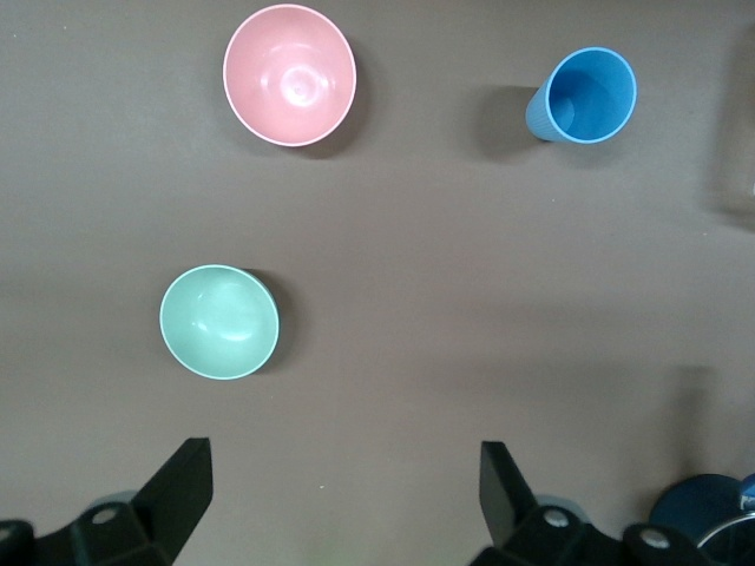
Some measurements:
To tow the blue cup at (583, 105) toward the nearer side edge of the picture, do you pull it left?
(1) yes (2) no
2
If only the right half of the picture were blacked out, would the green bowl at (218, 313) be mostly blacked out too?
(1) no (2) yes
1
